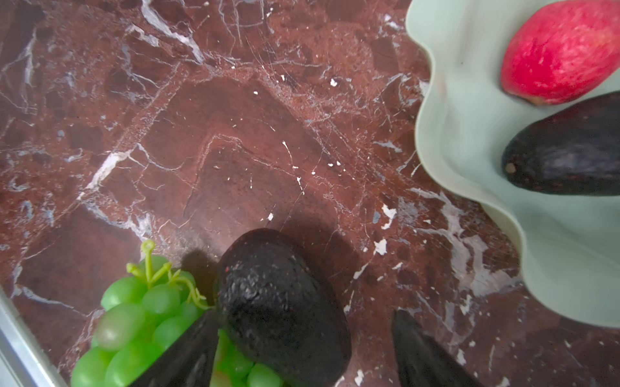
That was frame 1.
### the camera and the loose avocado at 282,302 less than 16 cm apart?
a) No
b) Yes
b

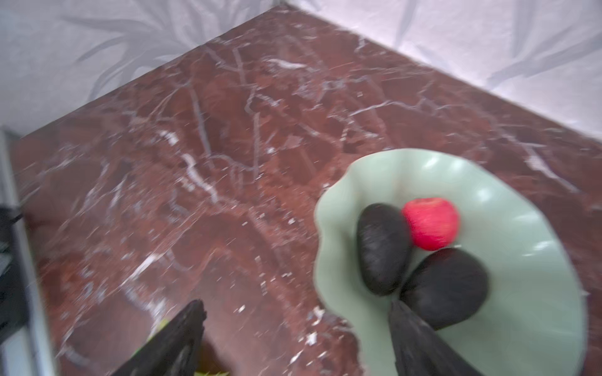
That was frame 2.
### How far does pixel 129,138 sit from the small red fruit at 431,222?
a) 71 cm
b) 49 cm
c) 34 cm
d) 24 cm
b

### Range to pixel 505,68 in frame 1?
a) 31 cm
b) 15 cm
b

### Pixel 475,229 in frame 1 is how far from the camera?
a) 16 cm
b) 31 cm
a

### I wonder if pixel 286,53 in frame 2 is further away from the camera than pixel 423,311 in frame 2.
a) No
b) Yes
b

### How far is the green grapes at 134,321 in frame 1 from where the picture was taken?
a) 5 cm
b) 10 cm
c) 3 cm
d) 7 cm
b

